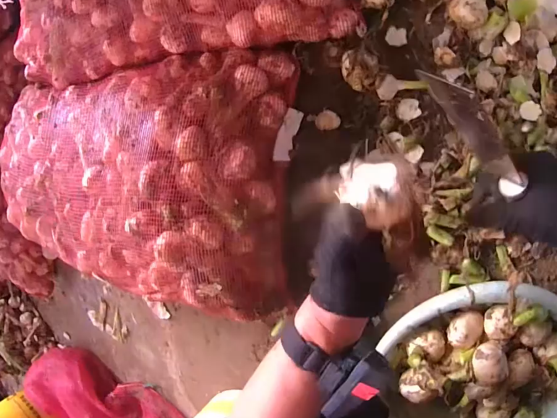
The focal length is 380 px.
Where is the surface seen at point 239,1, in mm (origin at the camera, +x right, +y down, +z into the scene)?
(-60, -268, 442)

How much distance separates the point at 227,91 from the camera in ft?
1.544

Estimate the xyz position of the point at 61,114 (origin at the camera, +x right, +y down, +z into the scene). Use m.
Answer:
(-0.379, -0.145, 0.559)

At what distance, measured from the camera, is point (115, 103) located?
1.674ft

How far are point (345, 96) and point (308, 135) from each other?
0.262ft

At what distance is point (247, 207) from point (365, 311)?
0.234 m

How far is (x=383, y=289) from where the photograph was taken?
0.954 feet

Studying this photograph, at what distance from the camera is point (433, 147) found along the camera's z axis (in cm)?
48.1

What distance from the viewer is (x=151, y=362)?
2.656 ft

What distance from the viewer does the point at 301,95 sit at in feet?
1.827

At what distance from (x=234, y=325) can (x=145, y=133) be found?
39.0cm

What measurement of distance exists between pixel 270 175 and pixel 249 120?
0.258ft

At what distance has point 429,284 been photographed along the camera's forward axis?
53.7 cm

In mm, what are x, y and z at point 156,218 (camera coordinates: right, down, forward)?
(-161, 15, 480)

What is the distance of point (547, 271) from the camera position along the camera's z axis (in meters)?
0.459

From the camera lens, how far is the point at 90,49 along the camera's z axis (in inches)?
20.56
